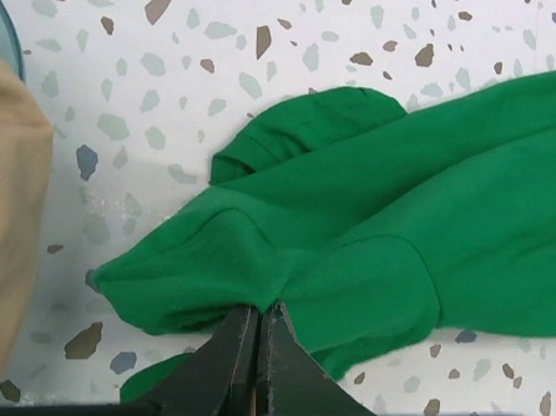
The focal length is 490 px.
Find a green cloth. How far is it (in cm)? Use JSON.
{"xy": [511, 208], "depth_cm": 35.9}
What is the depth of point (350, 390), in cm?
33.4
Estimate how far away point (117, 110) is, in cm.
30.6
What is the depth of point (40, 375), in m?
0.274
